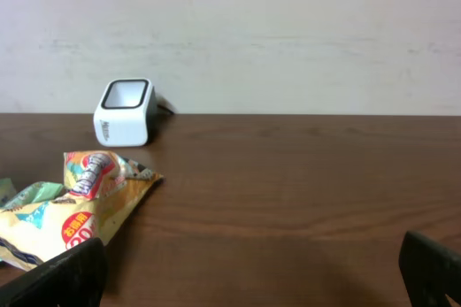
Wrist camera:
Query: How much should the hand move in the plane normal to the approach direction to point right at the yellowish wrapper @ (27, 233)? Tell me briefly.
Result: Move the gripper 17.6 centimetres left and 7.7 centimetres down.
